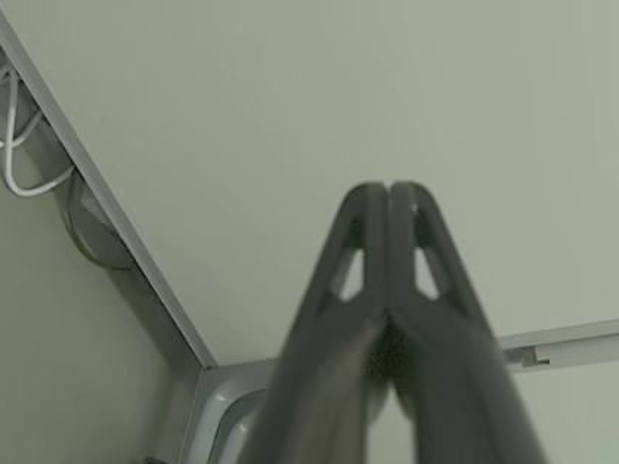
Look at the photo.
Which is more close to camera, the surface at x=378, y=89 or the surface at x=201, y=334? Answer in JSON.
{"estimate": "surface at x=378, y=89"}
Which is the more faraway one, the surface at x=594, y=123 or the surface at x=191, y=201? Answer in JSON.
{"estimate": "surface at x=191, y=201"}
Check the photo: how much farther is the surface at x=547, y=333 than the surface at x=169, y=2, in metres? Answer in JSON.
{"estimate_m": 0.218}
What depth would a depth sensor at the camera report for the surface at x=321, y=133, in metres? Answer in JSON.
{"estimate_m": 0.736}
